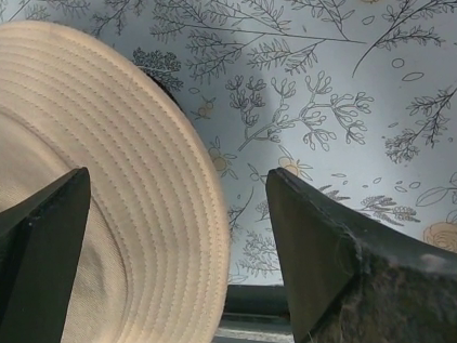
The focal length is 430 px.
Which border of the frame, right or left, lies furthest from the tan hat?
right

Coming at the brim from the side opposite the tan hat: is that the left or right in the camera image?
right

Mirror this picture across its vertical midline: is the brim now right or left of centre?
right

